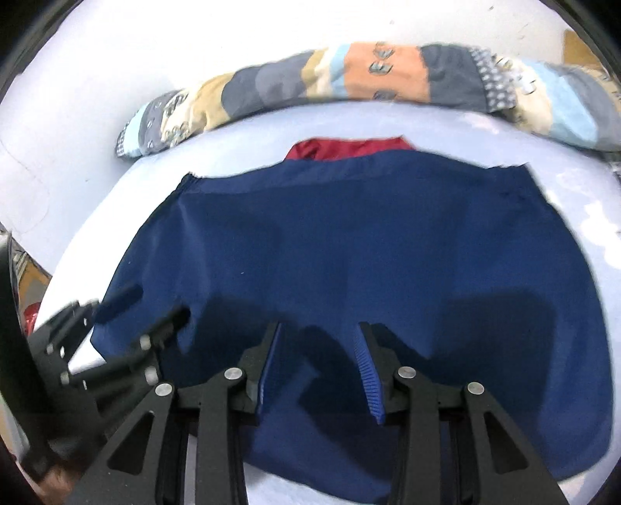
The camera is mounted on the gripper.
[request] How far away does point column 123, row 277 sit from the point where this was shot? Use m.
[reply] 0.235
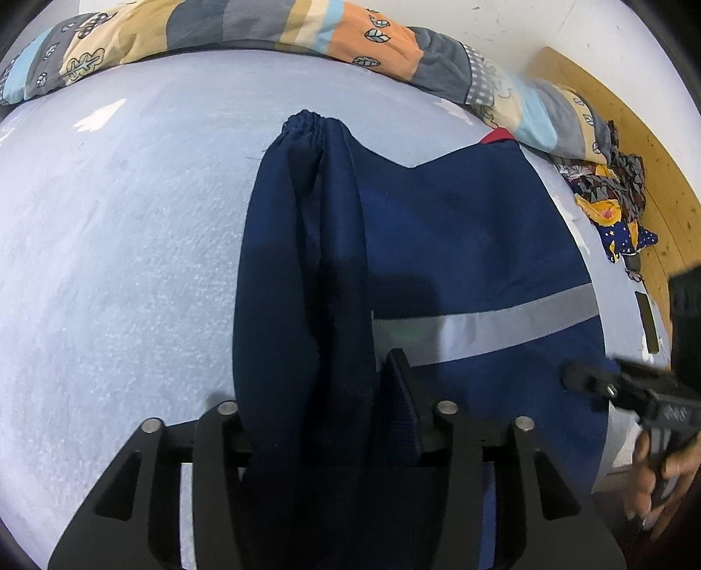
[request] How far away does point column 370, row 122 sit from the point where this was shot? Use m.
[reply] 0.276
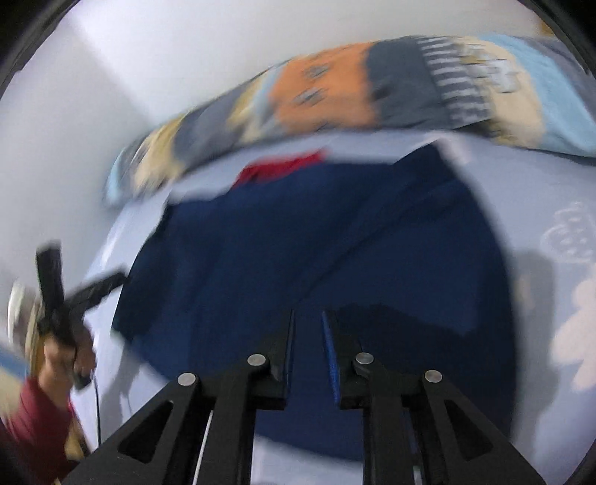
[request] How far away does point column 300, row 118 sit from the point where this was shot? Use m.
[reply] 0.341
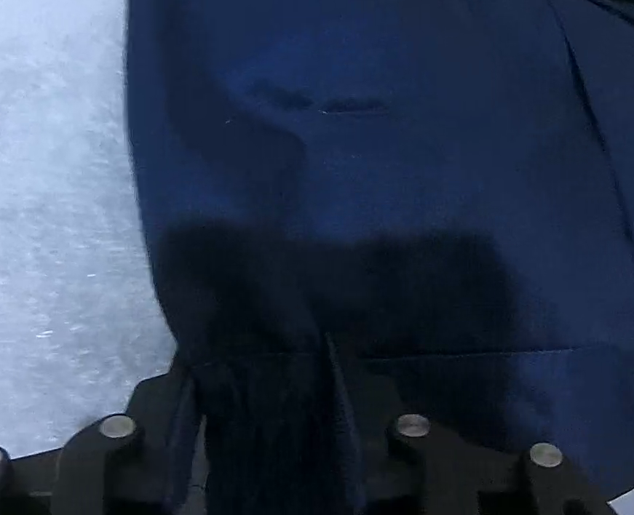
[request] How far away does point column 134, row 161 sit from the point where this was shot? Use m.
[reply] 0.125
